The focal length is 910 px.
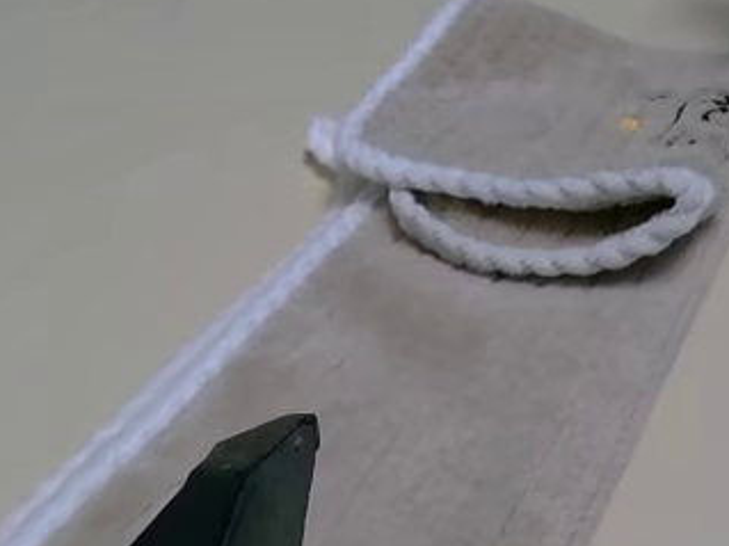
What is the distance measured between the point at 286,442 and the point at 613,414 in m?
0.137

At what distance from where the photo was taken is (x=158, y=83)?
1.386 feet

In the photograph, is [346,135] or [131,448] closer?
[131,448]

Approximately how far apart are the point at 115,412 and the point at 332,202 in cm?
10.8

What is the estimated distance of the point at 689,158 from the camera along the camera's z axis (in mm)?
298

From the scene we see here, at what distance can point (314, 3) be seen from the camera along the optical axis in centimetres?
47.4

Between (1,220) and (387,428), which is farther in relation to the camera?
(1,220)

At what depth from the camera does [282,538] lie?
0.106 m

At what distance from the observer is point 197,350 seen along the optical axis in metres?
0.271

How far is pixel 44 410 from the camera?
26.2 cm

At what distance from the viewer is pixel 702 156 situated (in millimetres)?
297

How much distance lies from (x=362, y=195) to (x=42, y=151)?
0.474 feet

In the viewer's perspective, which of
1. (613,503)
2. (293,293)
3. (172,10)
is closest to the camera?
(613,503)

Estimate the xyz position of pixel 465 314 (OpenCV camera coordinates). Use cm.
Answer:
(2.9, 1.2, 26.3)

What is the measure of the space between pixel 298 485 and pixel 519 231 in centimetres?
18.6

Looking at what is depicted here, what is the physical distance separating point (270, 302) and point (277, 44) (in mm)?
193

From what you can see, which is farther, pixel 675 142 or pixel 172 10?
pixel 172 10

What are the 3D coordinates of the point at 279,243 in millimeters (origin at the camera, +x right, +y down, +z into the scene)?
(-27, -9, 311)

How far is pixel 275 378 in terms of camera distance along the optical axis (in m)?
0.254

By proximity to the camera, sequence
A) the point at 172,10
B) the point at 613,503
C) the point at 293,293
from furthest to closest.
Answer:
the point at 172,10 → the point at 293,293 → the point at 613,503

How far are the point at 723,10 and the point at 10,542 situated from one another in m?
0.365

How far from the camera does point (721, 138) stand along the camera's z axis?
0.310 m

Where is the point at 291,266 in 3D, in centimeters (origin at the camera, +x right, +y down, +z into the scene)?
(-2.2, -0.2, 29.3)
